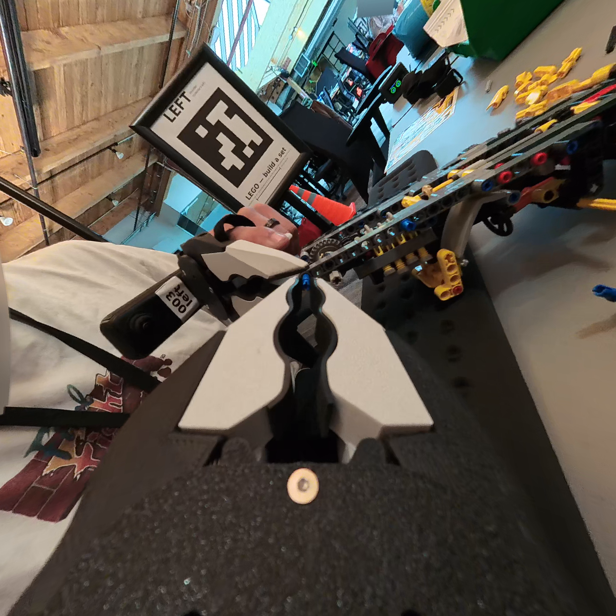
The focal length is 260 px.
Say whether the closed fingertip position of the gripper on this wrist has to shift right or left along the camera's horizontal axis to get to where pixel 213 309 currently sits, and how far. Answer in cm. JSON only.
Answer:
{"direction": "left", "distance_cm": 9.4}

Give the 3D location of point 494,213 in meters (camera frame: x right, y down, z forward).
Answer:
(0.111, -0.056, 0.154)

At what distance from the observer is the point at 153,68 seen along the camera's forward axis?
14.221ft

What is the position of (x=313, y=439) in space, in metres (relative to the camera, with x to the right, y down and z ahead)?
(0.005, 0.110, 0.216)

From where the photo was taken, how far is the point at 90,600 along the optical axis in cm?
3.7

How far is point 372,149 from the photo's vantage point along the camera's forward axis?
3.574 ft

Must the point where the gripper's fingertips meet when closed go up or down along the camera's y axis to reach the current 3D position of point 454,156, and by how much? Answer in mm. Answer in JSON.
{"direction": "up", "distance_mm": 174}

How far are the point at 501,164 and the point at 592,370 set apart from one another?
0.11m

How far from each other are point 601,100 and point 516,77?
263 mm

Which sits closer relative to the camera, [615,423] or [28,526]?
[615,423]

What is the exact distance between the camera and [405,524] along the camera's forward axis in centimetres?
4.5

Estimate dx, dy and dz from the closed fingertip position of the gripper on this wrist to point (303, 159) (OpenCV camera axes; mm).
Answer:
(-12, -354, 492)

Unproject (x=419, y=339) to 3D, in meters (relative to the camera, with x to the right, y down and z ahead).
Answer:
(0.076, 0.021, 0.175)

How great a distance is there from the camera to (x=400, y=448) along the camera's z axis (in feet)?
0.20

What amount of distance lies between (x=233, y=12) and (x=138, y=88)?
90.35 inches

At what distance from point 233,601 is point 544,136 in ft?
0.68

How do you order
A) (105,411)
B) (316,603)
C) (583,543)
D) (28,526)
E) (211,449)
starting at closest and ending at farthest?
(316,603) < (211,449) < (583,543) < (28,526) < (105,411)

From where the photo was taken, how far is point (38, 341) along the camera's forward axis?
0.803 feet

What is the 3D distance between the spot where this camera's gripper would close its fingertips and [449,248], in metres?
0.09

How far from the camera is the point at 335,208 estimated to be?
2634 mm

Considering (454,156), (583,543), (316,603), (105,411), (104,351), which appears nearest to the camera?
(316,603)

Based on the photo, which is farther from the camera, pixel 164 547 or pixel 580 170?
pixel 580 170

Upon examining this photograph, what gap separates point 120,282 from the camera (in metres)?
0.34

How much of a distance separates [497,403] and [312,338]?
1.237 feet

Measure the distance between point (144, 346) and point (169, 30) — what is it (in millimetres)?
5817

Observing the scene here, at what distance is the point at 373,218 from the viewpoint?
0.18m

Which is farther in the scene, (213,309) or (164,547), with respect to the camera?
(213,309)
